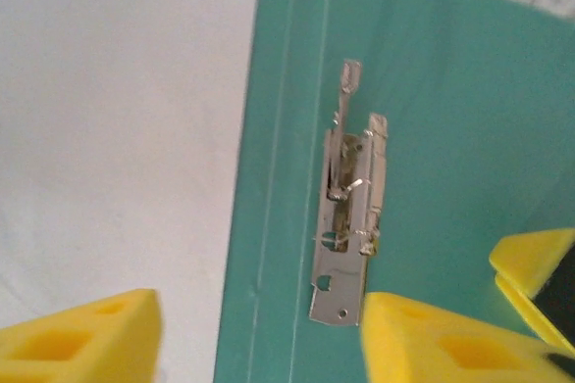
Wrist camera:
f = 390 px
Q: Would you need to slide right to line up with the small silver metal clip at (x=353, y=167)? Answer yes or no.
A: Yes.
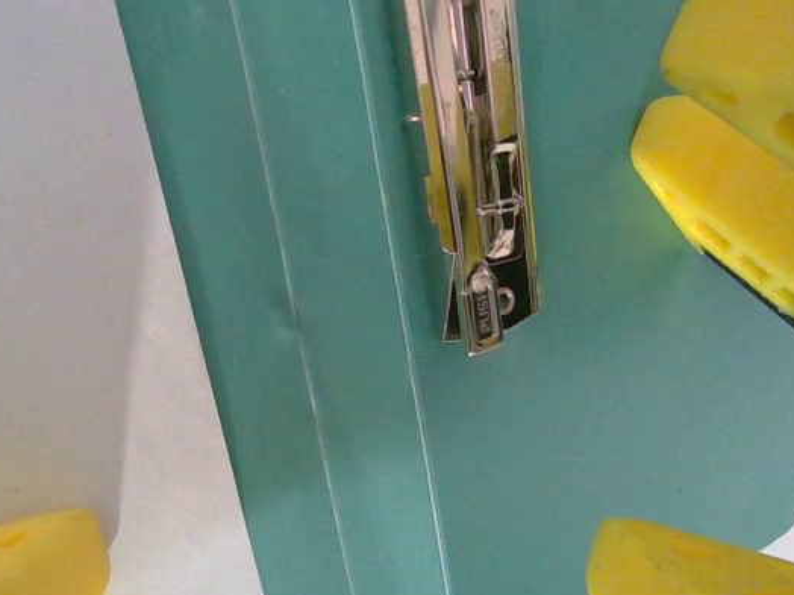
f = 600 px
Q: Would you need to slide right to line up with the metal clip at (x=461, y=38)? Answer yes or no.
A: Yes.
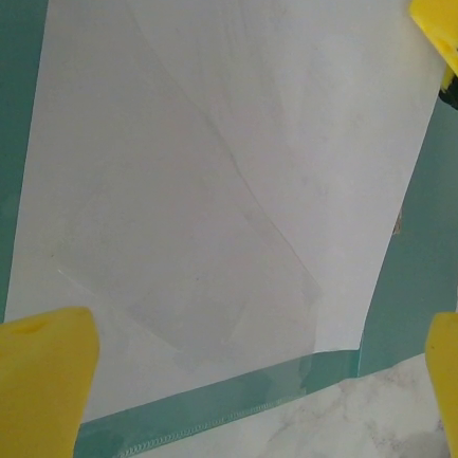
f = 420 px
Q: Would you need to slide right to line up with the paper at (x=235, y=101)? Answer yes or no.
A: No.
